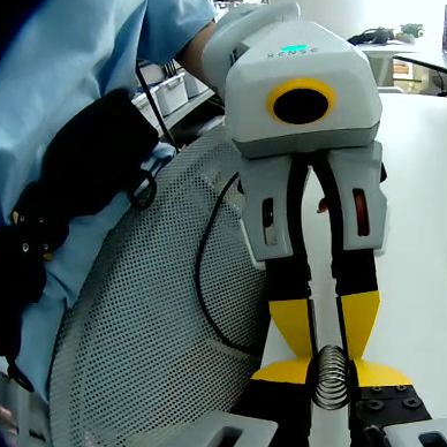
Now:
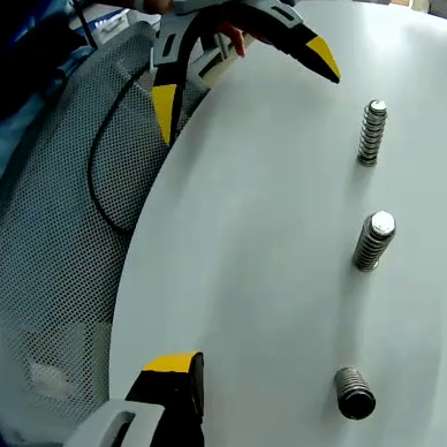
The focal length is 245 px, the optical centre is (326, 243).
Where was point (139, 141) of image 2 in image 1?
[240, 261]
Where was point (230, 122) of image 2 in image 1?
hidden
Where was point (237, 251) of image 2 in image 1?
hidden
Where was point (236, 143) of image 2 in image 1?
hidden
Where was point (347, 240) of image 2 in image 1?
out of view
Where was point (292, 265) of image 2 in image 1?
[429, 376]
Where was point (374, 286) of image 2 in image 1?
out of view
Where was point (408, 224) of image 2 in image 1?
out of view
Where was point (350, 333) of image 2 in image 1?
out of view
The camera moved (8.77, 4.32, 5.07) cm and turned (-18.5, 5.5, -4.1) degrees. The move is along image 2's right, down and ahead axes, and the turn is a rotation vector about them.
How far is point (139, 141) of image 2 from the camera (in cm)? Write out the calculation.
Match in image 1: (240, 261)
Lens distortion: too large to triangulate
Depth by eye ≈ 19.7 cm
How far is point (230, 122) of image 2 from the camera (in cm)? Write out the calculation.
Match in image 1: hidden, so can't triangulate
Depth by eye ≈ 21.3 cm
